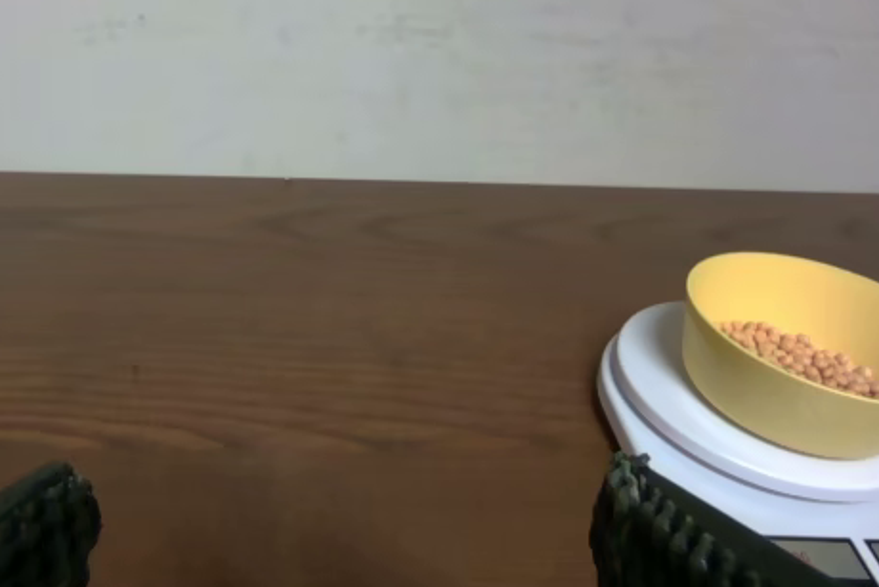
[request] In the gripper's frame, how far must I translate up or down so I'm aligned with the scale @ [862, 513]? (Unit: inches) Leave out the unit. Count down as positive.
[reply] 5.5
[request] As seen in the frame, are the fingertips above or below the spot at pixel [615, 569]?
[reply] above
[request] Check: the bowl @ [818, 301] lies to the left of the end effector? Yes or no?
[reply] no
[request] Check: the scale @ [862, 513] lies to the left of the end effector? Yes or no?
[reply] no
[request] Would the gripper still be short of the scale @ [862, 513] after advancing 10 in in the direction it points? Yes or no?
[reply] no
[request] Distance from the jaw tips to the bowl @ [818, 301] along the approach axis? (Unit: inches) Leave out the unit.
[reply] 9.0
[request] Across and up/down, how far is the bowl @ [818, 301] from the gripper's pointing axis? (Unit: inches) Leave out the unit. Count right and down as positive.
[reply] (10.1, 3.4)
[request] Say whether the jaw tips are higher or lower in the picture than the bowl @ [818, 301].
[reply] lower
